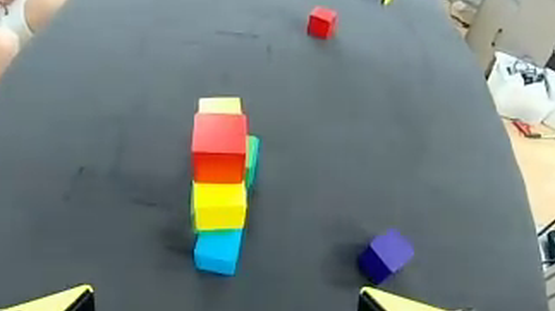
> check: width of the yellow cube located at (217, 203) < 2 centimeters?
No
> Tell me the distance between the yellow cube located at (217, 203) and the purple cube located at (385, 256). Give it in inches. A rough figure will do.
Roughly 6 inches
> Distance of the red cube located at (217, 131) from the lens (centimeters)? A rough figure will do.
Roughly 21 centimeters
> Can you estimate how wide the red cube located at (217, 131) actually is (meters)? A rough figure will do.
Roughly 0.03 meters
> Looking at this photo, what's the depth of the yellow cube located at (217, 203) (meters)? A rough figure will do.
Roughly 0.21 meters
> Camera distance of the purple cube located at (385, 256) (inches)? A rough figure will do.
Roughly 10 inches
